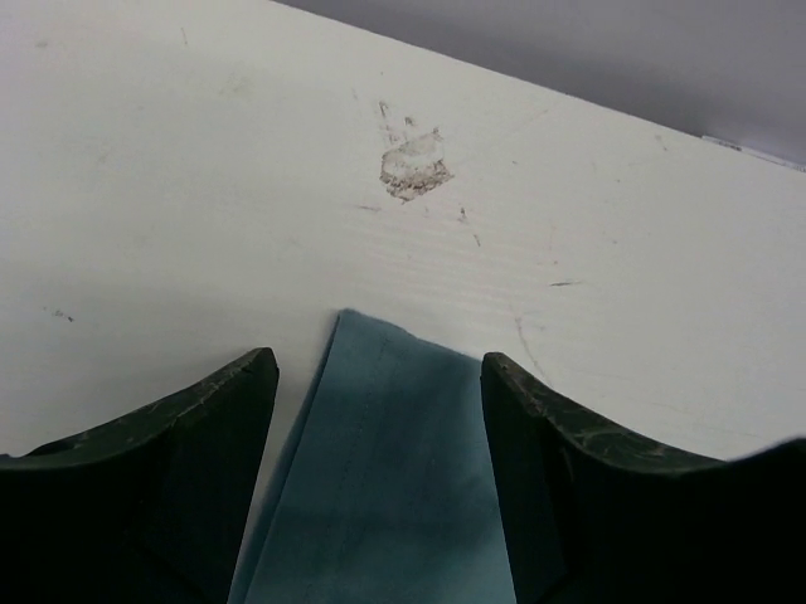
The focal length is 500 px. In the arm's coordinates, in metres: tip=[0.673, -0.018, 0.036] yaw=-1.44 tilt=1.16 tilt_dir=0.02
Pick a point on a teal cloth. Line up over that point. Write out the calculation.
Teal cloth: pixel (384, 512)
Where the gripper would land: (368, 367)
Error right in the picture ~ 0.006 m
Error up in the picture ~ -0.045 m
Picture right, in the arm's axes = (cos(yaw), sin(yaw)) = (cos(-1.44), sin(-1.44)) = (0.130, -0.991)
Picture up, in the arm's axes = (-sin(yaw), cos(yaw)) = (0.991, 0.130)
Move = error right * picture right + error up * picture up = 0.006 * (0.130, -0.991) + (-0.045) * (0.991, 0.130) = (-0.044, -0.012) m
New position = tip + move = (0.673, -0.018) + (-0.044, -0.012) = (0.629, -0.030) m
Length of the move = sqrt((-0.044)**2 + (-0.012)**2) = 0.046 m
Lined up before moving (within 0.02 m)? 0.046 >= 0.02, so no
